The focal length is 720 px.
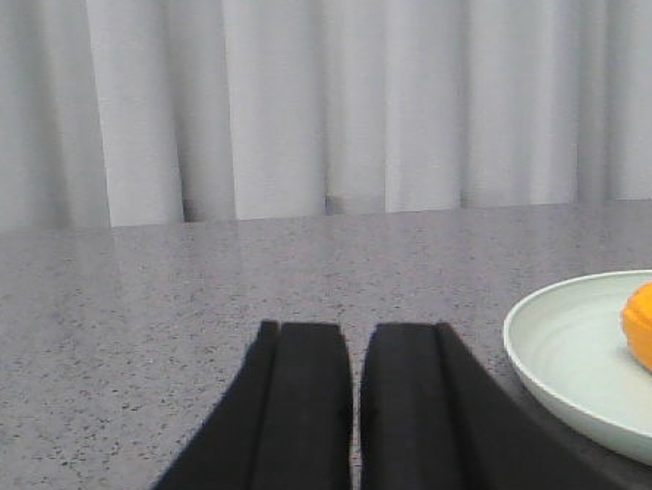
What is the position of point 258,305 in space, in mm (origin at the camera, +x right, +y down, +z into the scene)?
(-45, 41, 491)

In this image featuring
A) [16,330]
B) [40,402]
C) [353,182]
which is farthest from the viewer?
[353,182]

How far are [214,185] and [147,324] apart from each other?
29.1 cm

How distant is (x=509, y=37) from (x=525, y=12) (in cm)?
2.6

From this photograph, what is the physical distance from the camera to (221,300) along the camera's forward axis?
1.668 feet

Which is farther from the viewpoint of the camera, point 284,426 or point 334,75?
point 334,75

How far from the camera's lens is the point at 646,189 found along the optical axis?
0.700 metres

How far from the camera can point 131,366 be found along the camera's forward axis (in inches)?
16.32

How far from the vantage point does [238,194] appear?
72.1cm

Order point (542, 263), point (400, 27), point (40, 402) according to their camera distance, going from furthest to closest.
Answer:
point (400, 27)
point (542, 263)
point (40, 402)

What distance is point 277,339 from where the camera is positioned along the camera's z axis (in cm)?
10.6

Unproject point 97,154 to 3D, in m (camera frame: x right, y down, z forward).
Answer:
(-0.225, -0.089, 0.719)

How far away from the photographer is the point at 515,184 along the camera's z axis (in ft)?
2.337

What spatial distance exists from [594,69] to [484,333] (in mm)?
384

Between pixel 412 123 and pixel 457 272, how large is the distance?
213 millimetres

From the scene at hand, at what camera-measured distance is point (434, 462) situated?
0.082 metres

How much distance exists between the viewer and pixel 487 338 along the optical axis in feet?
1.367

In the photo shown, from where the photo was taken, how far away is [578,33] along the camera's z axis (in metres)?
0.661

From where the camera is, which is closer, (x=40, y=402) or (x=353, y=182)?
(x=40, y=402)

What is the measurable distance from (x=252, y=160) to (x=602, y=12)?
36.7 centimetres

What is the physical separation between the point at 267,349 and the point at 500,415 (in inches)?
1.37

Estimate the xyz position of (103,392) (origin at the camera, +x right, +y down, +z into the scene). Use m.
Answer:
(-0.116, 0.076, 0.388)

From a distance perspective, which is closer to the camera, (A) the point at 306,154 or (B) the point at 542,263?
(B) the point at 542,263
